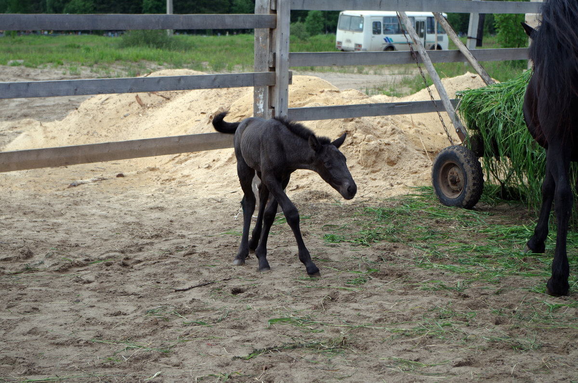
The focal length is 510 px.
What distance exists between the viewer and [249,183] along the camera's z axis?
15.0ft

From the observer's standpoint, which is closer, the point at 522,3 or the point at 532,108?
the point at 532,108

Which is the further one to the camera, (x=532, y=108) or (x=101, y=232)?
(x=101, y=232)

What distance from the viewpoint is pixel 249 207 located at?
15.1 feet

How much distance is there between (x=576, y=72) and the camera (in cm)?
348

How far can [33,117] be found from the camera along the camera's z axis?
11.1 m

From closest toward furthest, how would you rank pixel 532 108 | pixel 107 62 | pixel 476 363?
1. pixel 476 363
2. pixel 532 108
3. pixel 107 62

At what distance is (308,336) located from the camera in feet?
10.1

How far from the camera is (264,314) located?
3379 mm

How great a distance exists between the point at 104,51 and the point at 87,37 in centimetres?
1189

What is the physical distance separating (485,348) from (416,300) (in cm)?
73

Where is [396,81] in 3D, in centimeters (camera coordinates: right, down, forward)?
(337, -344, 1595)

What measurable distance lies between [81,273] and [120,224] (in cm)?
138

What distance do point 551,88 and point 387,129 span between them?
4.63 meters

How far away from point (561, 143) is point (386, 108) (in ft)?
9.79

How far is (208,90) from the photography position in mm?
10086

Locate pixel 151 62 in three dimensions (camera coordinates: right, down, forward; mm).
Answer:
(-4499, -4208, 16672)

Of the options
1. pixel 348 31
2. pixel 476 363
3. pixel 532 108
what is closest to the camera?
pixel 476 363

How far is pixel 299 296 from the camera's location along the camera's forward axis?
372 cm

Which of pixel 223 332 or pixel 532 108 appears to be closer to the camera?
pixel 223 332

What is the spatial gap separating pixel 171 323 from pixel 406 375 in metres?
1.50

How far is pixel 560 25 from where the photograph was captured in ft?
11.3

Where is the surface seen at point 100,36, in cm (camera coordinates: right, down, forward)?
(-1159, -956, 3141)
